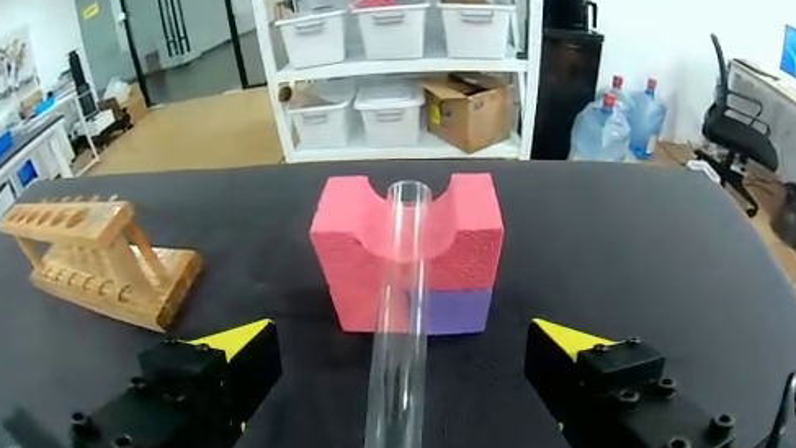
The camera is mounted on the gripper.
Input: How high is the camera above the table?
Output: ~6.8 inches
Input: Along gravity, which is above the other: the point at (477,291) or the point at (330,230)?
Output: The point at (330,230)
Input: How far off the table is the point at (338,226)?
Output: ~3.1 inches
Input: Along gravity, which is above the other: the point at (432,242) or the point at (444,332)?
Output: The point at (432,242)
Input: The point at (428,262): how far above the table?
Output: ~2.4 inches
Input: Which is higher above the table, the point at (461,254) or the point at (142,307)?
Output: The point at (461,254)
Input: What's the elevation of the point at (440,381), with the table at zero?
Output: ~0.0 inches
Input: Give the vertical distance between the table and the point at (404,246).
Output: ~2.7 inches
